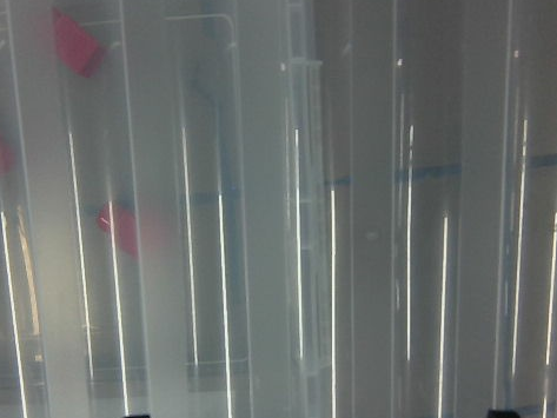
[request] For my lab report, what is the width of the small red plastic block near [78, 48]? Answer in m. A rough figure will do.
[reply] 0.02 m
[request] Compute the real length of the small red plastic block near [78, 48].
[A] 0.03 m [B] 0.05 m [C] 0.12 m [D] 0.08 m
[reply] A
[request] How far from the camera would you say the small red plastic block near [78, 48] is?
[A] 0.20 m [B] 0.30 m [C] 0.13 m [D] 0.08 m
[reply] B
